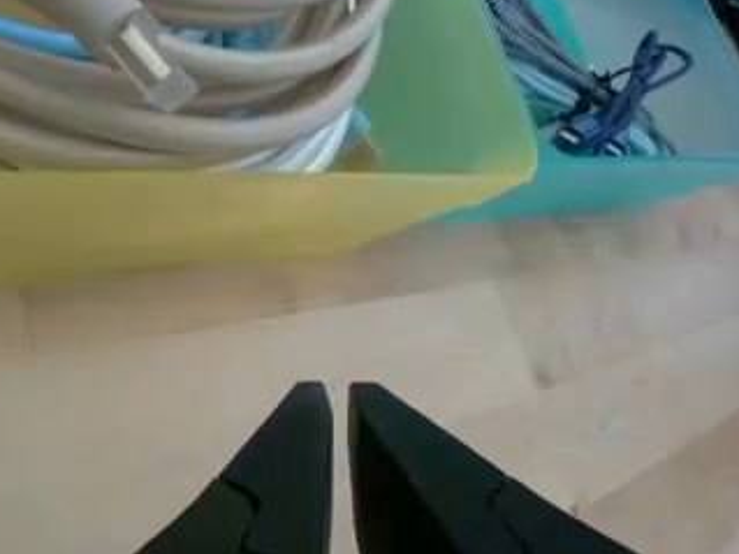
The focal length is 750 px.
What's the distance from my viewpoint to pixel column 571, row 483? About 293 mm.
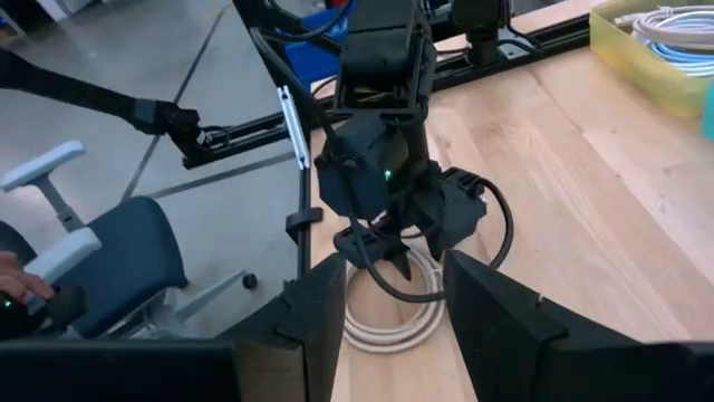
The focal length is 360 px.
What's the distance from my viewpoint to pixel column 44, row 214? About 2553 mm.
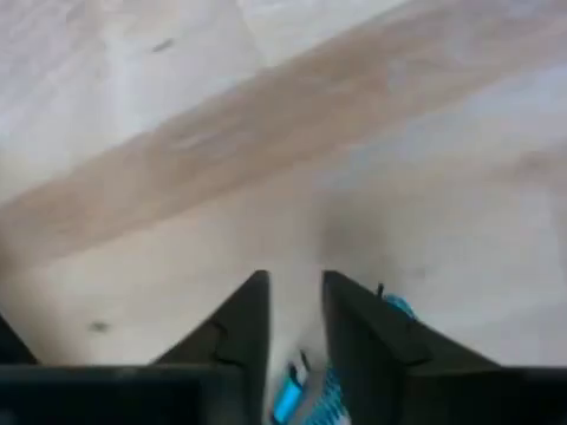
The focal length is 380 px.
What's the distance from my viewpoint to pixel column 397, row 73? About 100 mm.
